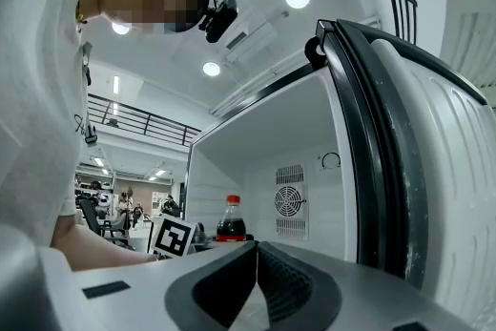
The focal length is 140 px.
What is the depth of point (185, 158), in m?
4.200
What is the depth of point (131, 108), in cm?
303.1
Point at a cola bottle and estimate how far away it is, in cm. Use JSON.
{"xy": [232, 221], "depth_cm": 27.6}
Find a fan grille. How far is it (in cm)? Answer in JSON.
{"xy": [289, 201], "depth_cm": 38.3}
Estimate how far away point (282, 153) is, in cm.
40.9
